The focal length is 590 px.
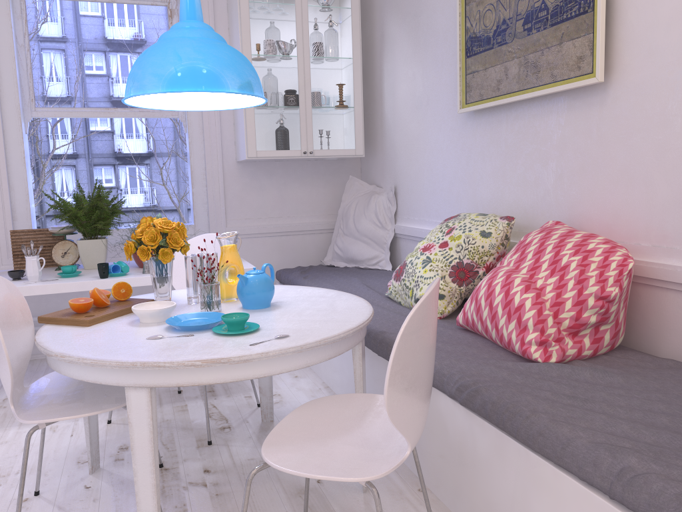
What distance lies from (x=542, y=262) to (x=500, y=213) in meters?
0.81

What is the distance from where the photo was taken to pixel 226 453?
240 cm

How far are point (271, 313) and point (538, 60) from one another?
4.83 feet

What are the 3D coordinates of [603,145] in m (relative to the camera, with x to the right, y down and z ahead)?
(0.97, -0.41, 2.17)

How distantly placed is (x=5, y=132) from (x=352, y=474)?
3.47 metres

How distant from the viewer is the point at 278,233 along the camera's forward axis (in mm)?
4316

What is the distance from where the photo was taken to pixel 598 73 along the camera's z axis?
2.08 meters

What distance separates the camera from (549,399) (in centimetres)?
158

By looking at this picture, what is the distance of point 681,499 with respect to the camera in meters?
1.10

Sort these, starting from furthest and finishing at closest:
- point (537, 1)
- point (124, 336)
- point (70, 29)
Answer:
point (70, 29) > point (537, 1) > point (124, 336)

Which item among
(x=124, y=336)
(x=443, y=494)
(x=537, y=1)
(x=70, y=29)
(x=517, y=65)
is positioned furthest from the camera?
(x=70, y=29)

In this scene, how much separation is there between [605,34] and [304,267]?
2.54 meters

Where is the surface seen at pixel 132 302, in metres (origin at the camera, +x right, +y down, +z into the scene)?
(-0.79, 0.17, 2.23)

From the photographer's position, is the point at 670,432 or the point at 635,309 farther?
the point at 635,309

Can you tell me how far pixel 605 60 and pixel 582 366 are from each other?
1111 mm

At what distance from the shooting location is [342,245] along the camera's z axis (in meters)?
4.12

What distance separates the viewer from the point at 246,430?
261cm

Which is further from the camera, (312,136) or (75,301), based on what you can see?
(312,136)

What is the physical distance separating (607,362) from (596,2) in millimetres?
1244

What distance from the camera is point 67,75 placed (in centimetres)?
389

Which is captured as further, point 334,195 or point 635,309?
point 334,195

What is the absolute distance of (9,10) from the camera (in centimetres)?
365

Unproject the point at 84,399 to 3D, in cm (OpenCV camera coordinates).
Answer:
(-81, 45, 185)
